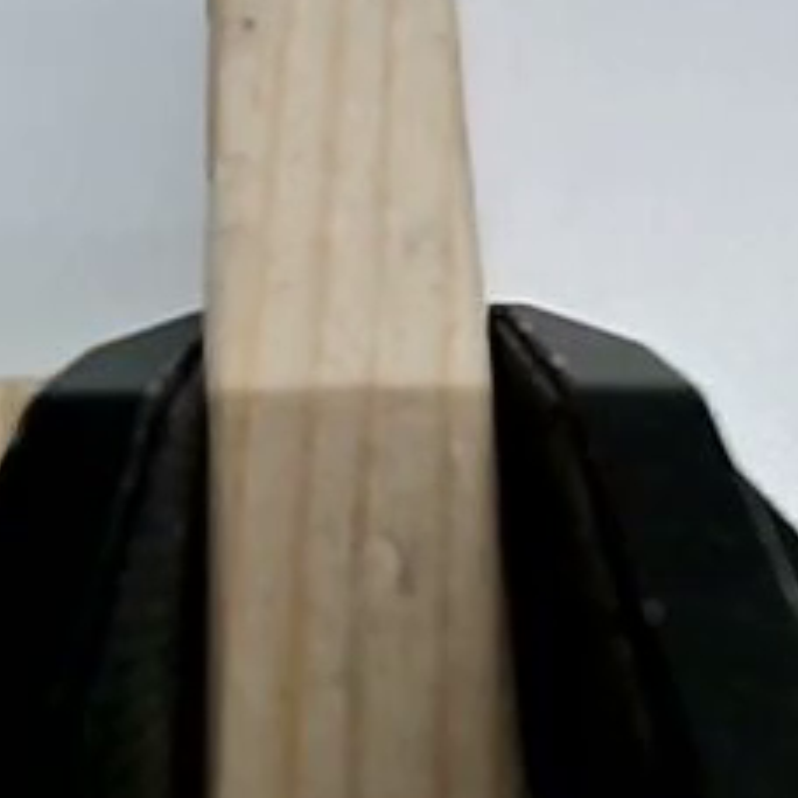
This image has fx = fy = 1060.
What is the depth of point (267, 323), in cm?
8.0
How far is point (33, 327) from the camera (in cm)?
11.3
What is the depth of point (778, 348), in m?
0.10
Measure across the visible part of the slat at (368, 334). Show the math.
Actual span ≈ 2.1 cm
Opposite edges: (208, 334), (484, 334)
Apparent span = 484 − 208 = 276 px
